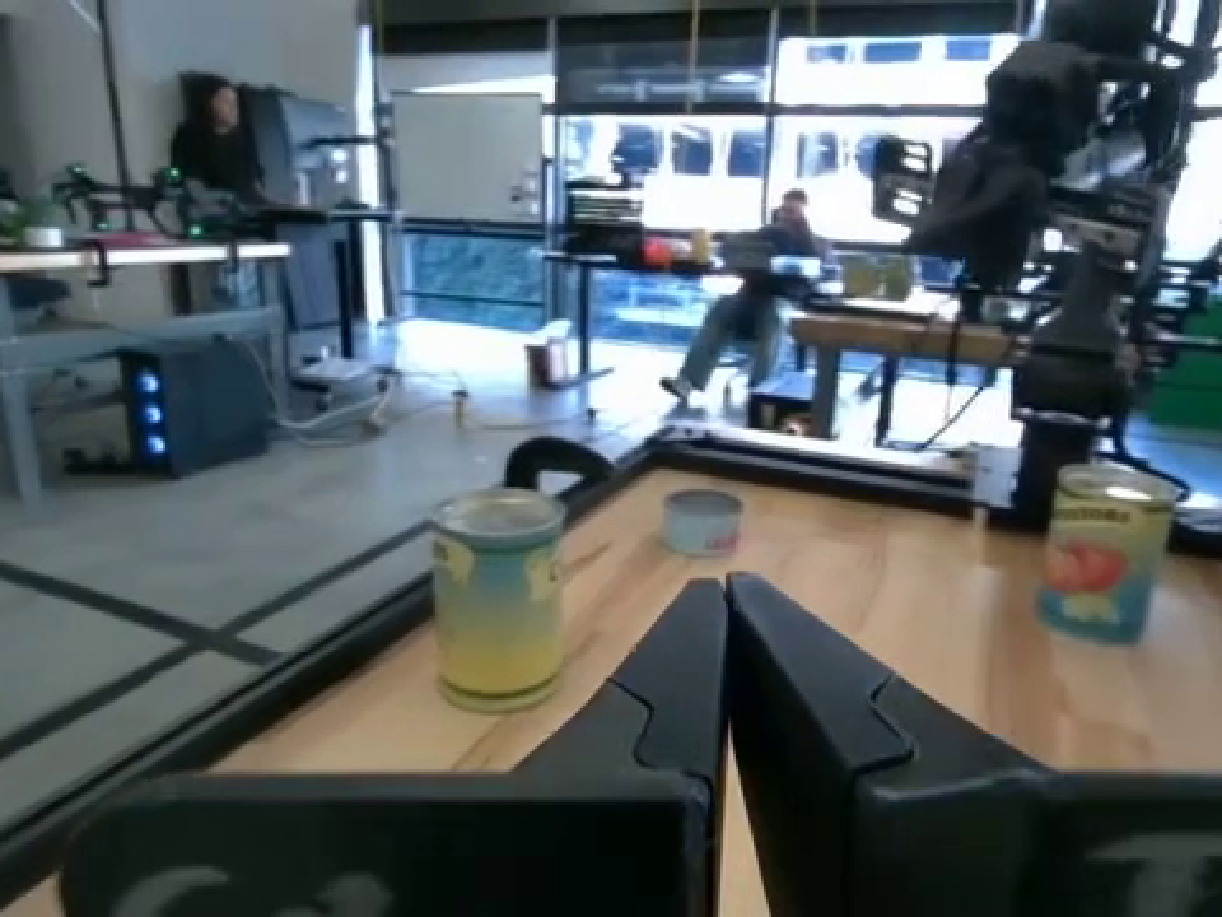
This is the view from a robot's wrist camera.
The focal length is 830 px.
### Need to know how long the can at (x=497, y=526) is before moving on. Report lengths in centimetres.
The real-world length of the can at (x=497, y=526) comes to approximately 11.5 centimetres.

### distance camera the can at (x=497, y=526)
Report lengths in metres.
From the viewpoint of this photo, the can at (x=497, y=526) is 0.410 metres away.

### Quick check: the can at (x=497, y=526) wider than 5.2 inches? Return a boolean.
false

